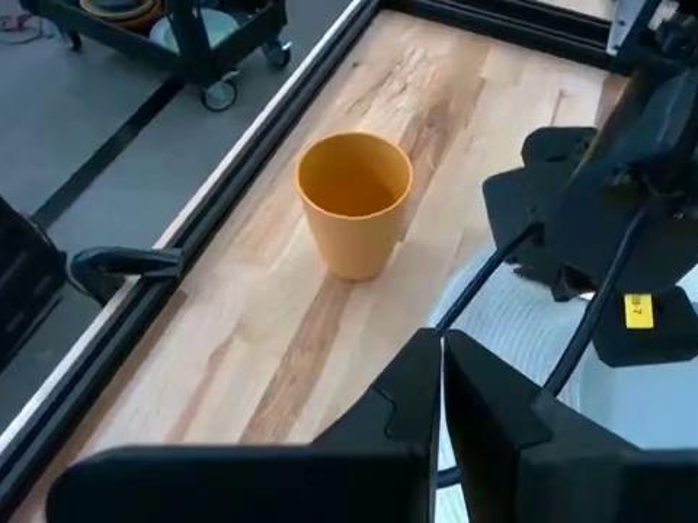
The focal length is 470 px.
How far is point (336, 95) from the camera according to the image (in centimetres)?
51.4

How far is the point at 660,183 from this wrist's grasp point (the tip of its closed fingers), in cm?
11.5

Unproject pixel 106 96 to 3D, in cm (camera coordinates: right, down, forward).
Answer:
(-81.7, -56.1, 168.9)

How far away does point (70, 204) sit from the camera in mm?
1446

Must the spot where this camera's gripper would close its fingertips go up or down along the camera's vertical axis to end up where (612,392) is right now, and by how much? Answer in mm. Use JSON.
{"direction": "down", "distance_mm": 78}

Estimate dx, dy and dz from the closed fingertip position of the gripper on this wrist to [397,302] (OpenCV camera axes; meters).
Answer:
(0.019, 0.014, 0.273)

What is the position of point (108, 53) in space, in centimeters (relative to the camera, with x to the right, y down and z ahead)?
(-87.1, -76.2, 181.2)

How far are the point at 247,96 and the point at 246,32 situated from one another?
0.690 ft

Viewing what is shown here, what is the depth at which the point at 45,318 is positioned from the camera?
1254 millimetres

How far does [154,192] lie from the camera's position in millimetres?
1458

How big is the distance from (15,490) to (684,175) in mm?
397

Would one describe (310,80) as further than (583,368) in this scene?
Yes

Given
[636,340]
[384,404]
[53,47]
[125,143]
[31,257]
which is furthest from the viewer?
[53,47]

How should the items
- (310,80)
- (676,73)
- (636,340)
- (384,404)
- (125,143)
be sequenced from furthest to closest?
(125,143), (310,80), (636,340), (676,73), (384,404)

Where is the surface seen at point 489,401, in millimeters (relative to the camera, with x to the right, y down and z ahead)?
(21, 21, 68)

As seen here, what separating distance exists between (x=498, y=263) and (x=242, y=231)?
24.1 cm

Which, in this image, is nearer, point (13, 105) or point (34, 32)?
point (13, 105)

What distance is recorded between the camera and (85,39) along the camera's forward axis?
6.023ft

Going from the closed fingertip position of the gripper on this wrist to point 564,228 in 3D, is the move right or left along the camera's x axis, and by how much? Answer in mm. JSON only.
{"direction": "right", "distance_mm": 71}

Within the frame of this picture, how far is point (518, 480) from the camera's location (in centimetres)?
5.6

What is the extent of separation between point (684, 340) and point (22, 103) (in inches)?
78.71

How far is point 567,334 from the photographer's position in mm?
359

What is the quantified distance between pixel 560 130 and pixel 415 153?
160 mm

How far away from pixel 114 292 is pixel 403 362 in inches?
14.20

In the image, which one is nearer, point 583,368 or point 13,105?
point 583,368

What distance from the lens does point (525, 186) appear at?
27.2 centimetres

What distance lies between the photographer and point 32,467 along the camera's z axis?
31.7cm
